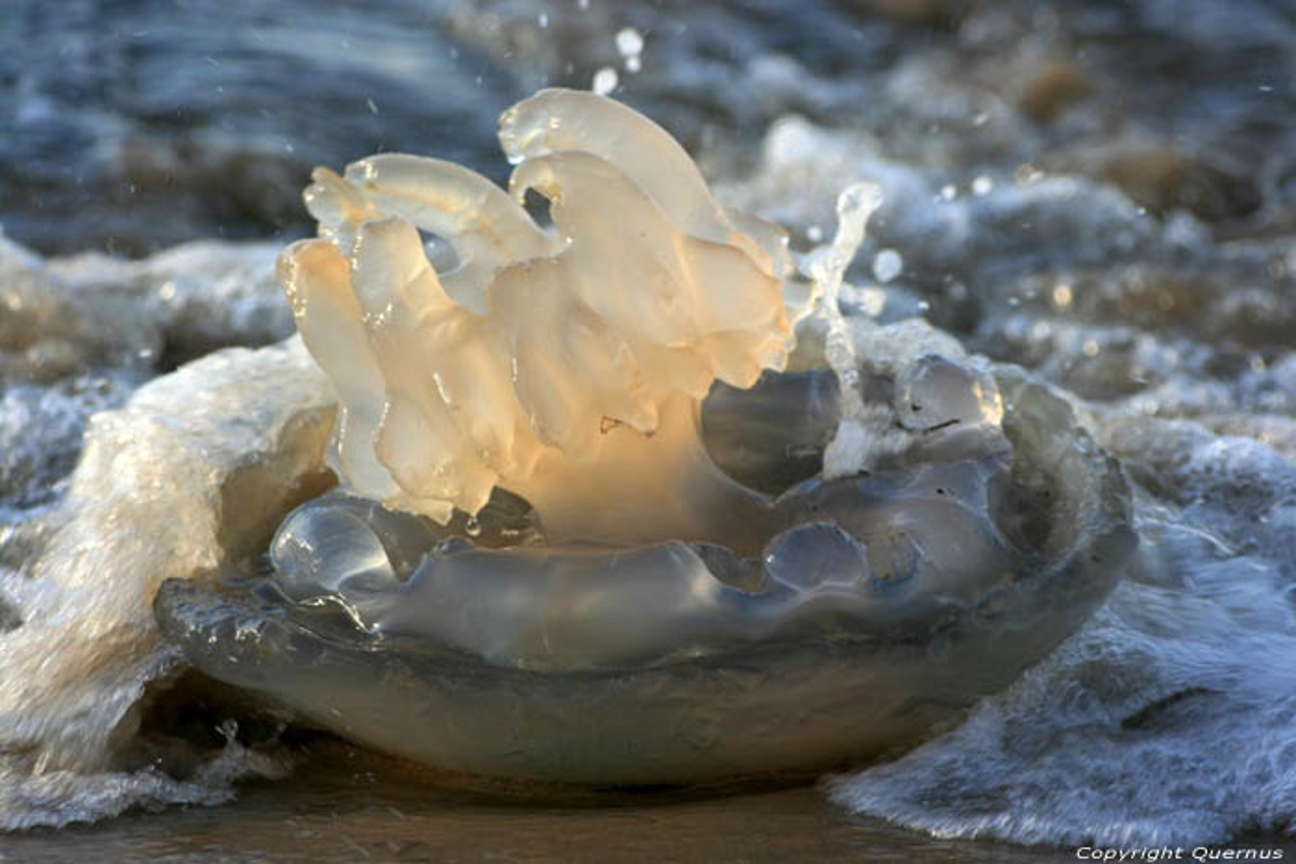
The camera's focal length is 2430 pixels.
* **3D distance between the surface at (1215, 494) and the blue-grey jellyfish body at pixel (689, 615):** 16.9 inches
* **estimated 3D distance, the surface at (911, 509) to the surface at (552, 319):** 6.7 inches
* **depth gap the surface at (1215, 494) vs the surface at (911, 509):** 10.3 inches
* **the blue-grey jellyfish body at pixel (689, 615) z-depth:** 36.9 inches
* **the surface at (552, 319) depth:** 37.5 inches
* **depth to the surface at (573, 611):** 37.0 inches
